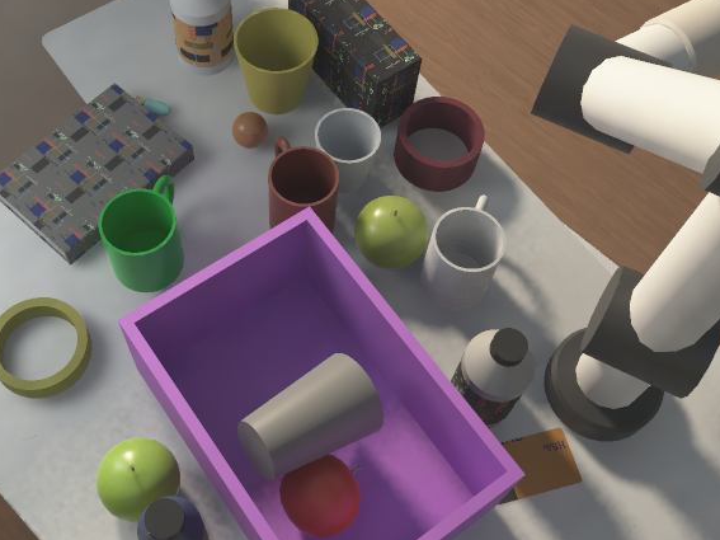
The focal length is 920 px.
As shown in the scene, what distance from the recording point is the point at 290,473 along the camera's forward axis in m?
0.79

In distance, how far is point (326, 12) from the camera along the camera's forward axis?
98.2cm

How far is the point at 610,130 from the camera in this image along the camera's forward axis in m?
0.72

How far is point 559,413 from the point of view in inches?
34.67

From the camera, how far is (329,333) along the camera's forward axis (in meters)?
0.91

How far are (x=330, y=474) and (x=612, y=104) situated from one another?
1.232 ft

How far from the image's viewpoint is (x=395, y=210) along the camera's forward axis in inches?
35.05

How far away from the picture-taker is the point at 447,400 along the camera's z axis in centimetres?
77.2

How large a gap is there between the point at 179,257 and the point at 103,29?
1.098 ft

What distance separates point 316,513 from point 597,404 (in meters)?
0.28

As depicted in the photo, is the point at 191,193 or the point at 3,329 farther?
the point at 191,193

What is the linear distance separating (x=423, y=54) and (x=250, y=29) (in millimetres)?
1235

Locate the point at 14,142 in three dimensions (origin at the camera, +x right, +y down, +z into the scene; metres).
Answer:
(-0.487, -0.179, 1.269)

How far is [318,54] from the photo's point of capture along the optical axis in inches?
40.31

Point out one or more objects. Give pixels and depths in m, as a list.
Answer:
- mug [464, 248]: 0.952 m
- bottle [174, 536]: 0.689 m
- book [89, 169]: 0.946 m

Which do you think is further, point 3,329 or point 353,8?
point 353,8

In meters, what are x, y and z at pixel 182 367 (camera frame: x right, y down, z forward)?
(-0.172, 0.095, 0.882)
